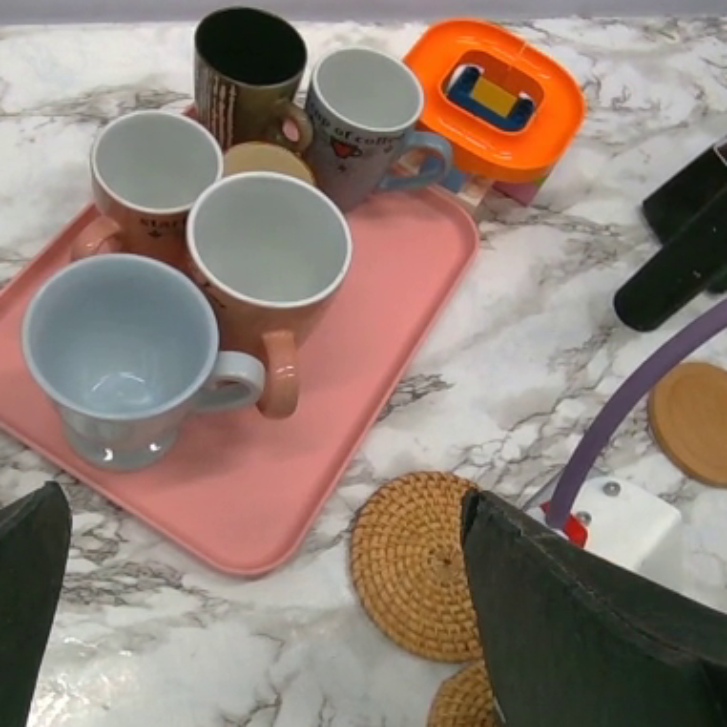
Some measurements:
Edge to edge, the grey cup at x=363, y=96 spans 77 millimeters.
